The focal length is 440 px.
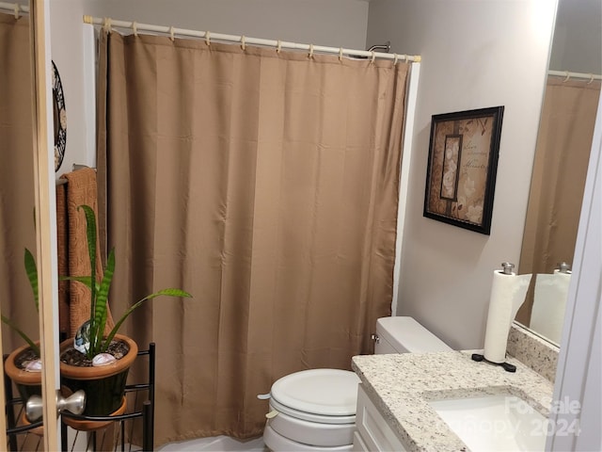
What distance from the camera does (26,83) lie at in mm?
756

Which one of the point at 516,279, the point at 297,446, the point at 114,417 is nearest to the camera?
the point at 114,417

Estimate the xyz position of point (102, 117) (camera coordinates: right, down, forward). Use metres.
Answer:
(-0.87, -0.48, 1.91)

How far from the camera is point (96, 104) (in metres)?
1.91

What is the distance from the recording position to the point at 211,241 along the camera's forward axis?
2.10 m

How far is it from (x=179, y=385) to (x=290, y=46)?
5.66ft

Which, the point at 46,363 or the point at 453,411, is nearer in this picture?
the point at 46,363

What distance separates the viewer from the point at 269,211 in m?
2.12

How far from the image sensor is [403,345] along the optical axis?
1.83 m

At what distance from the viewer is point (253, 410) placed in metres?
2.27

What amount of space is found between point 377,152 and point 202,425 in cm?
166

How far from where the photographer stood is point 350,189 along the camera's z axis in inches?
87.1

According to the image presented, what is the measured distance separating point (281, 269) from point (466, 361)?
3.33ft

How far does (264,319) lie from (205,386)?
1.50 ft

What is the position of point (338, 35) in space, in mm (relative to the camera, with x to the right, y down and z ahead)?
(230, -1179, 2695)

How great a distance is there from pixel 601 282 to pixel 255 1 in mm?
2496

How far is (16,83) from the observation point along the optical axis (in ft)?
2.35

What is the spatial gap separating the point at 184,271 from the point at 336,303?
79 centimetres

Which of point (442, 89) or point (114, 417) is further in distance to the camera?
point (442, 89)

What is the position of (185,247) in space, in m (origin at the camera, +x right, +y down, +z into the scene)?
(-0.55, 0.10, 2.06)

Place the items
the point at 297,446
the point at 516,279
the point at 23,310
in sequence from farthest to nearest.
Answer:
the point at 297,446, the point at 516,279, the point at 23,310

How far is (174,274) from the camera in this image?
6.87ft

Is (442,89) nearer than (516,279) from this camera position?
No
